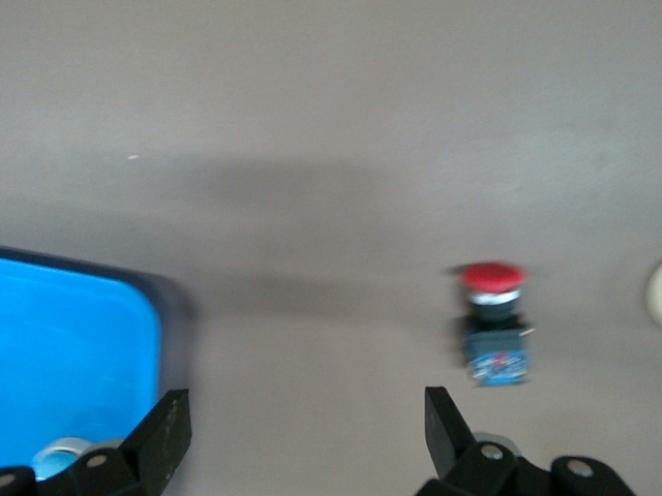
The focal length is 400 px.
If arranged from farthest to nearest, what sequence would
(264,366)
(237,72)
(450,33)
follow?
(264,366) > (237,72) > (450,33)

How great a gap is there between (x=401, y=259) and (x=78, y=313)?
26.3cm

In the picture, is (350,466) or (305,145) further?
(350,466)

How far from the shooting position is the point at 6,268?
293mm

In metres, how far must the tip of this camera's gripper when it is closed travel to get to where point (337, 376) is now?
0.15

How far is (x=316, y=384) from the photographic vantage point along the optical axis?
12.32 inches

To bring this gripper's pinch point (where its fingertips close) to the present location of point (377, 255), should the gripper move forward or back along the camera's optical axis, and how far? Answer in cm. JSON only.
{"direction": "forward", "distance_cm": 12.5}

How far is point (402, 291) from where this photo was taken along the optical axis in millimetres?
291

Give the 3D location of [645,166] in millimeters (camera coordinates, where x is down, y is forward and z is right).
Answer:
(-54, 258, 203)

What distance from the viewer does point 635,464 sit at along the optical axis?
295 mm

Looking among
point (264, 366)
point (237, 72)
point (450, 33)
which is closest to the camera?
point (450, 33)

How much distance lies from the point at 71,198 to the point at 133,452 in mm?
262

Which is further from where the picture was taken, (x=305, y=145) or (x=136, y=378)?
(x=136, y=378)

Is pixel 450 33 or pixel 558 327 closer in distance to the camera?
pixel 450 33

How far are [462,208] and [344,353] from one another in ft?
0.45

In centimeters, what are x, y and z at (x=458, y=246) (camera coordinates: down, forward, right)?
(-0.2, 28.1, 8.8)

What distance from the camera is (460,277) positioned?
284 mm

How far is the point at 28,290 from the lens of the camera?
32.4 centimetres

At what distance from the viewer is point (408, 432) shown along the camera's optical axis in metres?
0.31

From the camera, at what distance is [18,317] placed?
0.33 meters

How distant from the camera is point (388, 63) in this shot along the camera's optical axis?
26.5cm

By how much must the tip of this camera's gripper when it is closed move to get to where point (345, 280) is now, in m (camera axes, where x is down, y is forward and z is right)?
(-0.037, 0.131, 0.020)

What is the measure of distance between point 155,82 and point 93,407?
27.1 cm

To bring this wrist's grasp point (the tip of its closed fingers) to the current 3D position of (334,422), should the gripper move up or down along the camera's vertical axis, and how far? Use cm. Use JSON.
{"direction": "down", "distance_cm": 7.8}

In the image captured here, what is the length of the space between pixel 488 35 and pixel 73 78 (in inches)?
11.52

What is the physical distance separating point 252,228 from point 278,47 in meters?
0.13

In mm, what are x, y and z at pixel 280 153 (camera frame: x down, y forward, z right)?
(-68, 284, -37)
